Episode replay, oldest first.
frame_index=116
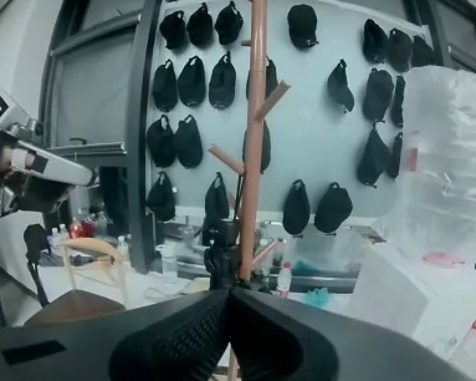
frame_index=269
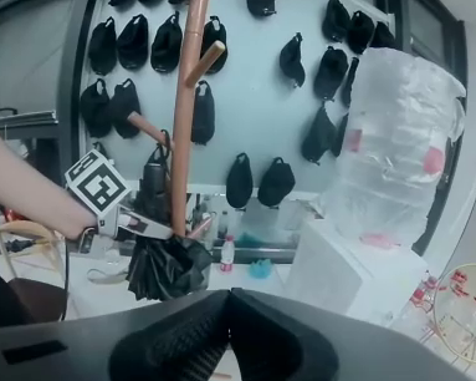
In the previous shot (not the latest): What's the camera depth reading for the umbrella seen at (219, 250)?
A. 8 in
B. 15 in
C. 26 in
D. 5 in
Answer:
B.
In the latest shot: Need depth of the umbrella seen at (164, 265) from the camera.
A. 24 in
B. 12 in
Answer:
B.
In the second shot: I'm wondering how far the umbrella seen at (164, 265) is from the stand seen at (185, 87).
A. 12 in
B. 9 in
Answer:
A.
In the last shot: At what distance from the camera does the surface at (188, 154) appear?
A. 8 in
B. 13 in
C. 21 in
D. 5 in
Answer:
B.
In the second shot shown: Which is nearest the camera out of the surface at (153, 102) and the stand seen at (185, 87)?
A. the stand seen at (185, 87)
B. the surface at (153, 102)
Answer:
A.
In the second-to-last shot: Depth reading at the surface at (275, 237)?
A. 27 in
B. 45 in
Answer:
B.
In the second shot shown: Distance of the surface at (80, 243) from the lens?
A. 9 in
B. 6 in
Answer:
A.
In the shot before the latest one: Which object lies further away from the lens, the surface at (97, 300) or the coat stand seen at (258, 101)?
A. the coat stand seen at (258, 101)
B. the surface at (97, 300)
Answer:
B.
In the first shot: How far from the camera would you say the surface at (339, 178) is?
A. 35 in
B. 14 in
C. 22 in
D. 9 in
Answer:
A.
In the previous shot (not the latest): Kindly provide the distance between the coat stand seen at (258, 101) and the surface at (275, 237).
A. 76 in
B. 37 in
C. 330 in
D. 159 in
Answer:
B.
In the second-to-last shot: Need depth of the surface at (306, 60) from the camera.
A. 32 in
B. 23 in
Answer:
A.
